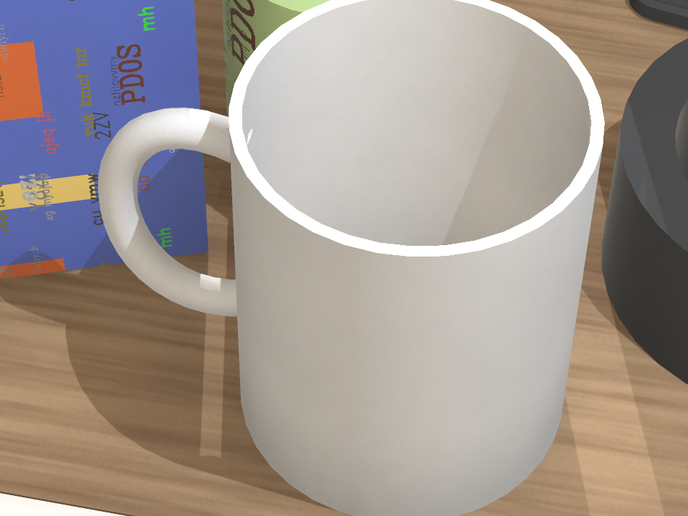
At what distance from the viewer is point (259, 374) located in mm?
519

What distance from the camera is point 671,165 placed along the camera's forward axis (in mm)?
548

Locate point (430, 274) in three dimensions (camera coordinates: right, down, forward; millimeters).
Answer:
(19, 4, 457)

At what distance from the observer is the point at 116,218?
525mm

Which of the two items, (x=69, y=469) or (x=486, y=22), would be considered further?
(x=69, y=469)

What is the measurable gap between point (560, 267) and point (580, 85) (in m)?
0.044

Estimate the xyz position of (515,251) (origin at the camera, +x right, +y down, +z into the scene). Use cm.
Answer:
(3.8, -0.2, 46.0)

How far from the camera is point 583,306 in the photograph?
57.9 centimetres

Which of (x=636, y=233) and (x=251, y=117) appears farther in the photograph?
(x=636, y=233)

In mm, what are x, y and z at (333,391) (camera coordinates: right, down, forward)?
(-2, 32, 497)

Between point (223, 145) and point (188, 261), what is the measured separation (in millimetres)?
96

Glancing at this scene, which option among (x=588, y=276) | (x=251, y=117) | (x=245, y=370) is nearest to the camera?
(x=251, y=117)

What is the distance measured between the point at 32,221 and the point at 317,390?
0.111m

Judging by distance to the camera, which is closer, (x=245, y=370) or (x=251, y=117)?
(x=251, y=117)

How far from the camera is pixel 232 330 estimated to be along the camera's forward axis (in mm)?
572

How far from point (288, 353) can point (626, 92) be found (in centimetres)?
18.4

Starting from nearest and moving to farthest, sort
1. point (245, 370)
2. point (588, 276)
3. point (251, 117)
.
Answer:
point (251, 117) < point (245, 370) < point (588, 276)

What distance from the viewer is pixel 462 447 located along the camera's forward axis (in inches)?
20.08

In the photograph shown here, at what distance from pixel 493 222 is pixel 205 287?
0.259ft

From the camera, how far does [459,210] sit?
1.842 ft

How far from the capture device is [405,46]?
519 mm

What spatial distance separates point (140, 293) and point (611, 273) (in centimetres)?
13.0

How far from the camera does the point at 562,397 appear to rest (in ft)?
1.772
